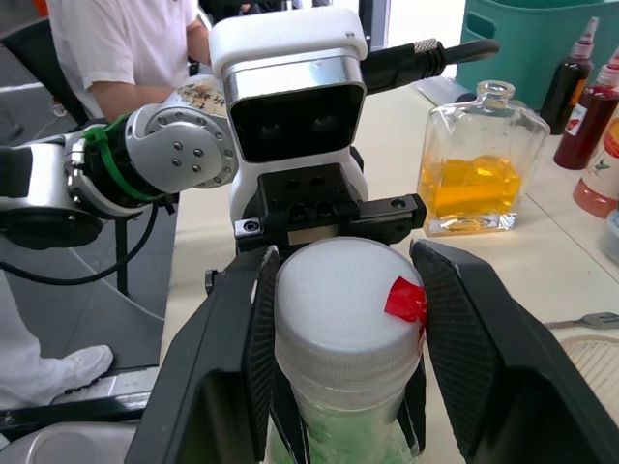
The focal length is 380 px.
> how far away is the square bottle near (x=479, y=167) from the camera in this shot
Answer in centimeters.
33.6 centimeters
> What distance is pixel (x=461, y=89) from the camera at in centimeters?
55.1 centimeters
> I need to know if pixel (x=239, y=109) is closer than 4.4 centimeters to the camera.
no
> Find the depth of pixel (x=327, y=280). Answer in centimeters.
9.3 centimeters
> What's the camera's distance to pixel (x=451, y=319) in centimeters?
7.4 centimeters
